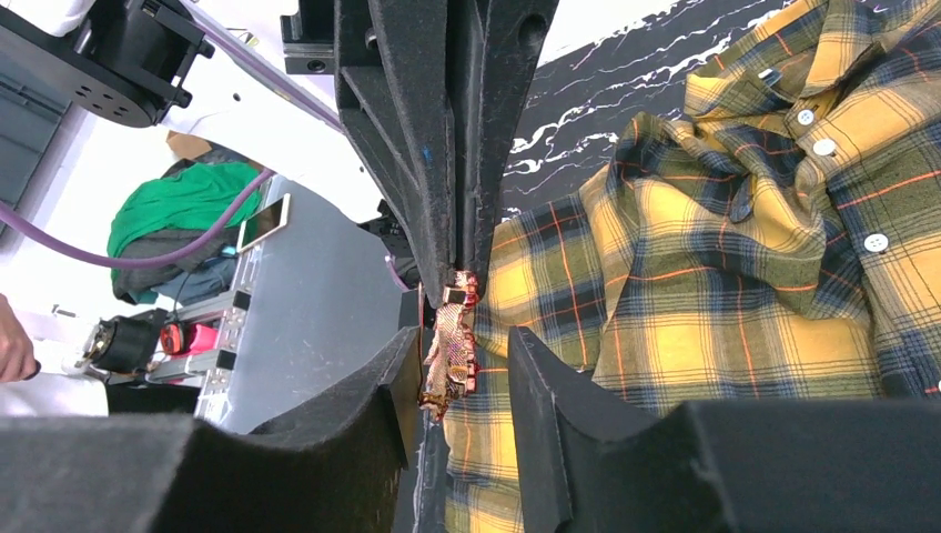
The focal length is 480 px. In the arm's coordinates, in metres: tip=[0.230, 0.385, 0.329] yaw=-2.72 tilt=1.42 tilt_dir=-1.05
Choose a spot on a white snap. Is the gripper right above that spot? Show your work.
White snap: pixel (877, 241)
Where the gripper would land: (445, 328)
Offset right in the picture ≈ 0.166 m
Offset up in the picture ≈ 0.114 m
Picture right, in the arm's axes = (cos(yaw), sin(yaw)) = (cos(-2.72), sin(-2.72)) = (-0.912, -0.409)
Picture up, in the arm's axes = (-sin(yaw), cos(yaw)) = (0.409, -0.912)
Move = offset right × picture right + offset up × picture up = 0.166 × (-0.912, -0.409) + 0.114 × (0.409, -0.912) = (-0.105, -0.172) m
New position = tip + move = (0.230, 0.385) + (-0.105, -0.172) = (0.125, 0.213) m
Distance to move = √((-0.105)² + (-0.172)²) = 0.202 m
Lined up (within 0.02 m)? 0.202 ≥ 0.02, so no
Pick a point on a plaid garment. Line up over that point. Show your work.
Plaid garment: pixel (697, 280)
Where the gripper would land: (445, 328)
Offset right in the picture ≈ 0.051 m
Offset up in the picture ≈ 0.128 m
Picture right, in the arm's axes = (cos(yaw), sin(yaw)) = (cos(-2.72), sin(-2.72)) = (-0.912, -0.409)
Picture up, in the arm's axes = (-sin(yaw), cos(yaw)) = (0.409, -0.912)
Move = offset right × picture right + offset up × picture up = 0.051 × (-0.912, -0.409) + 0.128 × (0.409, -0.912) = (0.006, -0.138) m
New position = tip + move = (0.230, 0.385) + (0.006, -0.138) = (0.236, 0.247) m
Distance to move = √(0.006² + (-0.138)²) = 0.138 m
Lined up before moving (within 0.02 m)? 0.138 ≥ 0.02, so no
